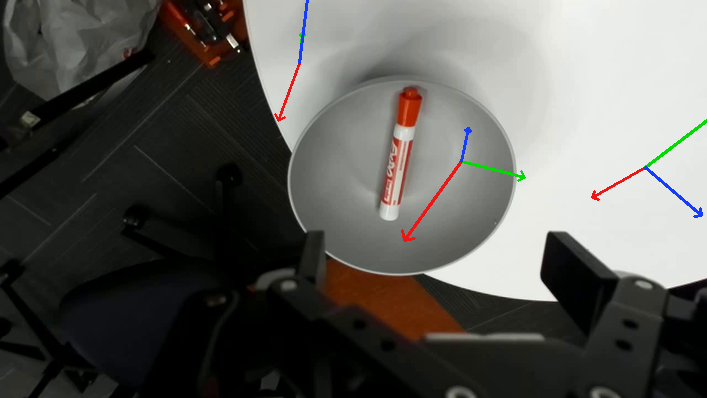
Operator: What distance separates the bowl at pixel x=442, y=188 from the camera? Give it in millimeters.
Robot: around 373 millimetres
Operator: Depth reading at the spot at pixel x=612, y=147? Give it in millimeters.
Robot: around 353 millimetres
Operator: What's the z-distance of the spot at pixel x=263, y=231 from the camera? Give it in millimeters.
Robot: around 1340 millimetres
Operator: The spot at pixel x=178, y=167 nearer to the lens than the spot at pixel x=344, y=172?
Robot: no
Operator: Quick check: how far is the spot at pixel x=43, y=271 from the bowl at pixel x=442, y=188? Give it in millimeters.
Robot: around 1661 millimetres
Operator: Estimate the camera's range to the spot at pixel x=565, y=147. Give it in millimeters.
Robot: around 355 millimetres
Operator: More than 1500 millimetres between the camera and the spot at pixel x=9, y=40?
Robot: no
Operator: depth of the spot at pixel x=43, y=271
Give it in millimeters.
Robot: around 1472 millimetres
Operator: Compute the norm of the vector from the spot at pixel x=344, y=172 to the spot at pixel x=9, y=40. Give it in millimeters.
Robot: around 829 millimetres
